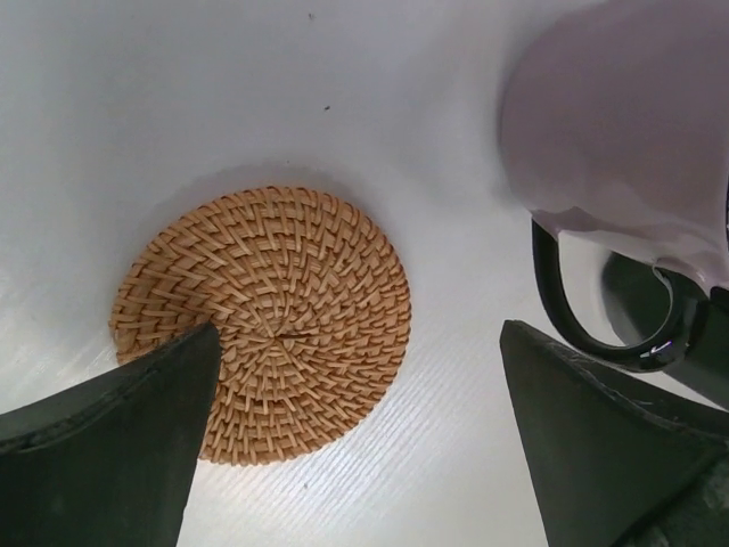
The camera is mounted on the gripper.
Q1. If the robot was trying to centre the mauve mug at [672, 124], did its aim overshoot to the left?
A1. yes

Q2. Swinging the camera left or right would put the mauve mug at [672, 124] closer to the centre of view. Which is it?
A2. right

